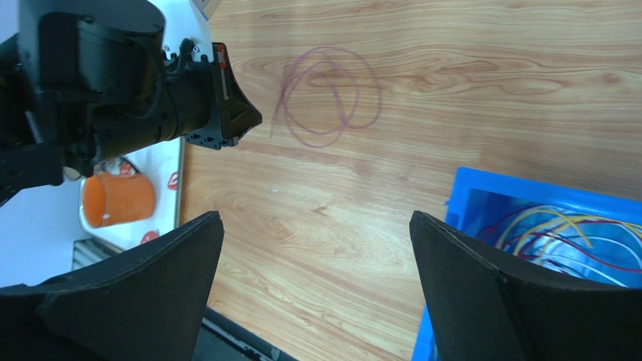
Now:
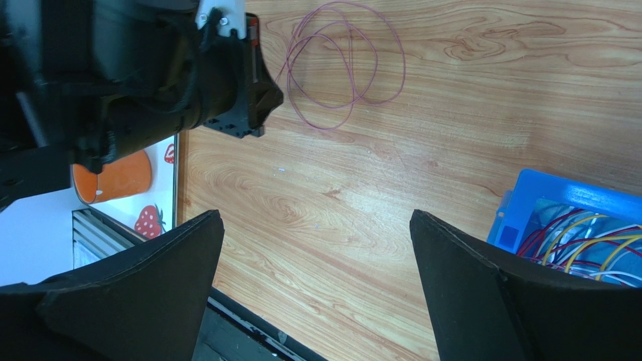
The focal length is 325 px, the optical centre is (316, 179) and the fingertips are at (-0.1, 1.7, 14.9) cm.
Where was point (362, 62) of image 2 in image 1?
[342, 95]
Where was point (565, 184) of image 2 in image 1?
[494, 177]
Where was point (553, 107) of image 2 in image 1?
[496, 127]
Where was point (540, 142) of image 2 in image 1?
[489, 156]
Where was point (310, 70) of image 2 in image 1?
[301, 104]
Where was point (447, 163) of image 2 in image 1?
[416, 177]
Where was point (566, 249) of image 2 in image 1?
[513, 244]
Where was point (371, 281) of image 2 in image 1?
[356, 289]
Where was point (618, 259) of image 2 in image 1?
[552, 250]
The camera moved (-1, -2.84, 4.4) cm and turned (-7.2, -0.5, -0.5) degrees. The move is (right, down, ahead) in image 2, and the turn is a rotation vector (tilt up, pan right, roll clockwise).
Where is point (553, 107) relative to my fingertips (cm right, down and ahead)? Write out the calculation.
Match in image 1: (496, 127)
Lens distortion: small
Corrected for the turn = (496, 127) rotated by (7.2, 0.5, 0.5) degrees = (506, 85)
Disparity in x = 506 - 553 = -47 px
Pixels from centre = 506 - 316 = 190 px
Depth = (focal length · move right - pixels from centre · move ahead) / disparity = (325 · (-1) - 190 · 4.4) / (-47) = (-325 - 836) / (-47) = -1161 / (-47) = 24.7 cm
Right of the camera ≈ 18.3 cm
Down from the camera ≈ -5.5 cm
Offset = (right, down, depth) - fingertips = (18.3, -5.5, 24.7) - (-0.1, 1.7, 14.9) = (18.4, -7.2, 9.8) cm
Between the fingers? no
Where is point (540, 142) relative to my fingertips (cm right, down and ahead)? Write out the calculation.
Match in image 1: (489, 156)
Lens distortion: small
Corrected for the turn = (489, 156) rotated by (7.2, 0.5, 0.5) degrees = (496, 116)
Disparity in x = 496 - 540 = -44 px
Pixels from centre = 496 - 316 = 180 px
Depth = (focal length · move right - pixels from centre · move ahead) / disparity = (325 · (-1) - 180 · 4.4) / (-44) = (-325 - 792) / (-44) = -1117 / (-44) = 25.4 cm
Right of the camera ≈ 17.7 cm
Down from the camera ≈ -2.9 cm
Offset = (right, down, depth) - fingertips = (17.7, -2.9, 25.4) - (-0.1, 1.7, 14.9) = (17.8, -4.6, 10.5) cm
Between the fingers? no
